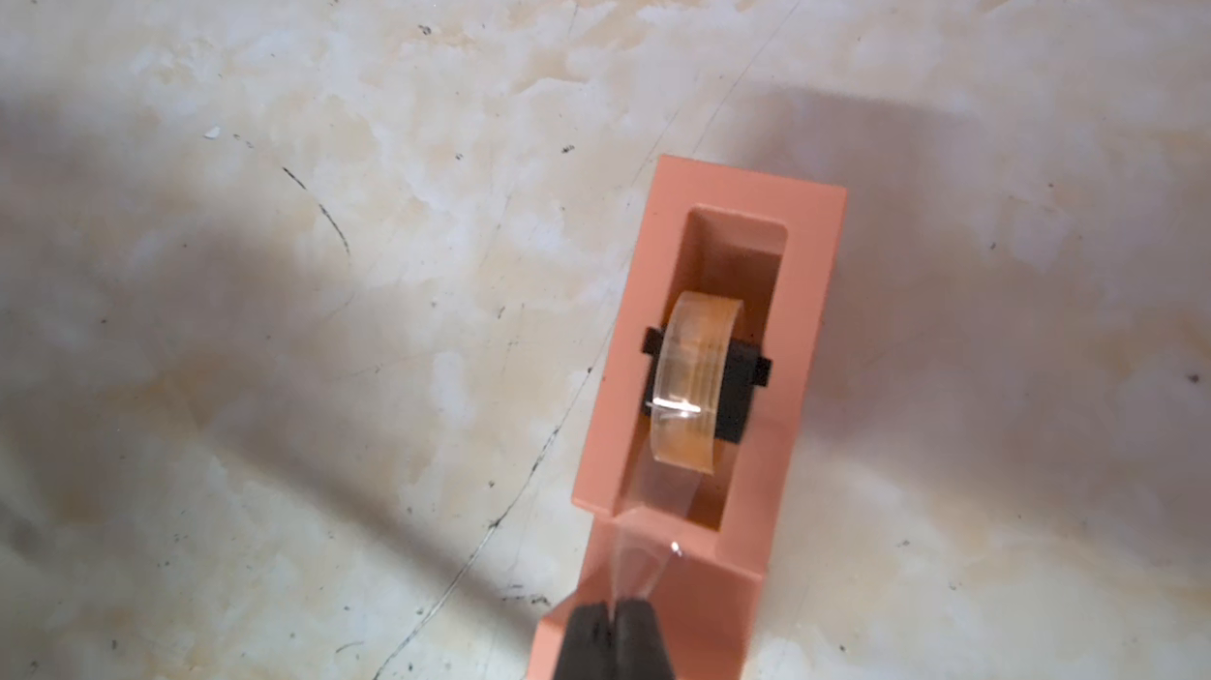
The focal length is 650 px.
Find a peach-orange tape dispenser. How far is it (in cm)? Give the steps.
Position in the image: (770, 229)
Endpoints: (587, 435), (784, 480)
Span in the image = sqrt((784 - 587)**2 + (480 - 435)**2) = 202 px
Real span ~ 4.3 cm
Distance from the camera = focal length * real span / span in the image = 650 * 4.3 / 202 = 13.8 cm
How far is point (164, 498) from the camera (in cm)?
24.5
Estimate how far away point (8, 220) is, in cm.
29.6
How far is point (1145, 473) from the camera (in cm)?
16.4
